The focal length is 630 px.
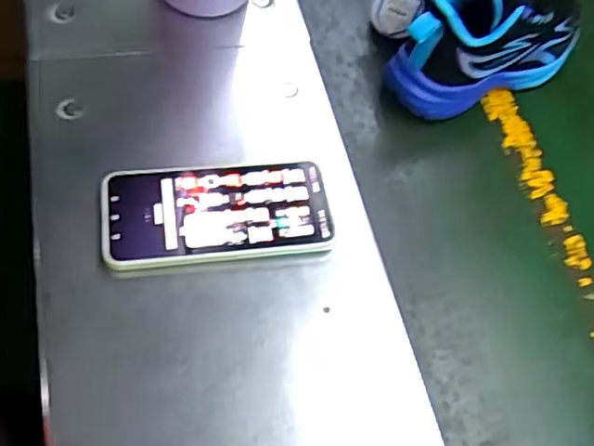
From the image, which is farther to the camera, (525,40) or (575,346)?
(525,40)

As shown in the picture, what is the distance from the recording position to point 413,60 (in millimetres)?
529

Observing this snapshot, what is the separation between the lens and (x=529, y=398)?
0.451m

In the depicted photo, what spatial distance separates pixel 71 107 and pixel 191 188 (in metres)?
0.123

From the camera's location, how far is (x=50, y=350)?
40.6 centimetres

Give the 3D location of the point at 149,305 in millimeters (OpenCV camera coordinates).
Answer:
(-99, 55, 426)

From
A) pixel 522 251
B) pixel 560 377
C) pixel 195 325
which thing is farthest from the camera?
pixel 522 251

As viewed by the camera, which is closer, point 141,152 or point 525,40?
point 141,152

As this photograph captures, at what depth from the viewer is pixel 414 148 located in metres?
0.556

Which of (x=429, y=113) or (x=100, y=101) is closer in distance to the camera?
(x=100, y=101)

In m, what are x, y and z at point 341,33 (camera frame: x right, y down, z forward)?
(0.042, -0.181, 0.604)

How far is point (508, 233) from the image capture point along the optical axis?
20.55 inches

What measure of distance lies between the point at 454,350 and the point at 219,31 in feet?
1.102

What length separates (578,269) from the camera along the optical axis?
51.7 cm

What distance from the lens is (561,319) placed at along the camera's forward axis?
49.0 centimetres

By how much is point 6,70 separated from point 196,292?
3.682 feet

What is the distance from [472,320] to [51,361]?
0.971 ft

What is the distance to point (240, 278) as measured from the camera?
0.442 m

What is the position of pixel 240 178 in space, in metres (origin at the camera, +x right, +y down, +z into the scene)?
(-0.042, -0.033, 0.470)

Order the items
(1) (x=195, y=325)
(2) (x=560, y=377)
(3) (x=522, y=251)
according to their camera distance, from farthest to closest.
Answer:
(3) (x=522, y=251)
(2) (x=560, y=377)
(1) (x=195, y=325)

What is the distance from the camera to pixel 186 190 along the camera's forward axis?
460 millimetres

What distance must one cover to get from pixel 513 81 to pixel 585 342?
24.7 centimetres

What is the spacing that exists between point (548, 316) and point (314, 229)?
199mm
